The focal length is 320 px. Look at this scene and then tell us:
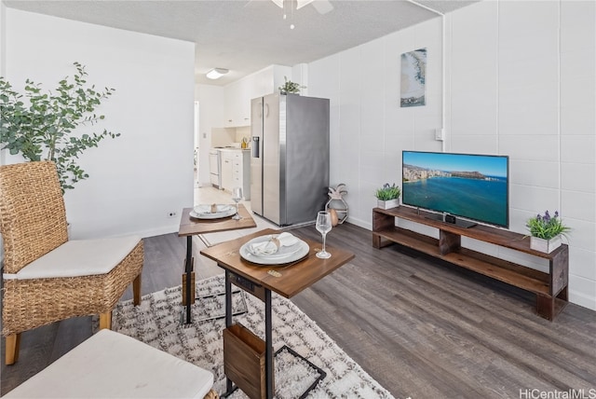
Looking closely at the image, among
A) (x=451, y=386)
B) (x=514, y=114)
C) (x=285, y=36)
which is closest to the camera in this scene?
(x=451, y=386)

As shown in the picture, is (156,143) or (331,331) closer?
(331,331)

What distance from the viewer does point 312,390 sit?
1.55 m

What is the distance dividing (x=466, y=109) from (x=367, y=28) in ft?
4.61

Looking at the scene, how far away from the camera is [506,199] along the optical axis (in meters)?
2.52

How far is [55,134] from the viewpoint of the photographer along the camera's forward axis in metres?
2.86

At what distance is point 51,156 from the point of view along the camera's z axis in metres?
2.95

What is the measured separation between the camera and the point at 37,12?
10.4 ft

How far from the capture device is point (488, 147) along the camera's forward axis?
2.92 metres

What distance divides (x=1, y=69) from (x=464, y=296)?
14.8 feet

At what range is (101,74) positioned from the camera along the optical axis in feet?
11.6

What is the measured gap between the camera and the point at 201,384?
98 centimetres

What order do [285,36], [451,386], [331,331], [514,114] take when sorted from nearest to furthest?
[451,386], [331,331], [514,114], [285,36]

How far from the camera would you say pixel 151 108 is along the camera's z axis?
3.86 m

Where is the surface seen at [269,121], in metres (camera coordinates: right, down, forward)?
(-0.40, -1.08, 4.52)

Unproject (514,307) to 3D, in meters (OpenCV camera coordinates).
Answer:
(1.57, 0.78, 2.35)

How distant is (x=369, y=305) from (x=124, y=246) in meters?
1.72

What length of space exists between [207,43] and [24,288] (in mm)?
3460

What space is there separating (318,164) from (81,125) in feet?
9.57

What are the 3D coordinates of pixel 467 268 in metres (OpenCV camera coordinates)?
(1.51, 0.62, 2.89)

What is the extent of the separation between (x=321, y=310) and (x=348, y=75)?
3.24m

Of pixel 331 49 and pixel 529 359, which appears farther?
pixel 331 49

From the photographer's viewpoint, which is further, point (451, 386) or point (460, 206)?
point (460, 206)
